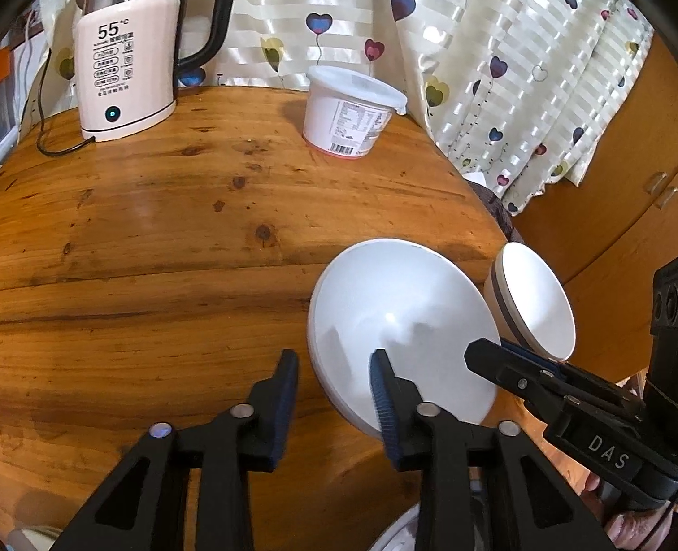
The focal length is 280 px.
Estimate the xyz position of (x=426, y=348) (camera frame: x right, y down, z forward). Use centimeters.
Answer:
(5.5, 4.5, 16.4)

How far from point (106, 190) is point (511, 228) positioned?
0.847 metres

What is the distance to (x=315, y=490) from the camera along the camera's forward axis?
120 mm

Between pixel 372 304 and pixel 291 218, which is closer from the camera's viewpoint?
pixel 372 304

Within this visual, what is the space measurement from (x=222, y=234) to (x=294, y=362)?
0.130 meters

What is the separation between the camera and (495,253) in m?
0.304

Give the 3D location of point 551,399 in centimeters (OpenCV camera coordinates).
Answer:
(8.9, 5.0, 8.0)

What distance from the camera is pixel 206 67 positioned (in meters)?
0.314

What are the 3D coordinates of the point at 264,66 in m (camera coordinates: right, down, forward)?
(-0.125, -0.364, 0.363)

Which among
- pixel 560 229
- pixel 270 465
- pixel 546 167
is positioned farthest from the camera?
pixel 560 229

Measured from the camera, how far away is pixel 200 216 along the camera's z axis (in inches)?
7.76

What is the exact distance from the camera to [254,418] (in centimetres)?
7.2

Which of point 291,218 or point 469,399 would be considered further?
point 291,218

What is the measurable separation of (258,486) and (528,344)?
0.195 meters

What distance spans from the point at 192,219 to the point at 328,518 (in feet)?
0.750

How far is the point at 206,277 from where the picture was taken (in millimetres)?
171

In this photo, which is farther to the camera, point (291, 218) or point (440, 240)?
point (440, 240)

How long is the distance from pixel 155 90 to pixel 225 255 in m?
0.251

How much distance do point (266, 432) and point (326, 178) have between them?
0.816 ft

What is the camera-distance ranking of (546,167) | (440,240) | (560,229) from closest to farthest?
(440,240) < (546,167) < (560,229)

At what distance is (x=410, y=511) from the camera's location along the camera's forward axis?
0.095 metres

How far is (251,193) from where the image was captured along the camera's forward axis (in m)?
0.228

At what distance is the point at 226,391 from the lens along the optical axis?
0.450 feet
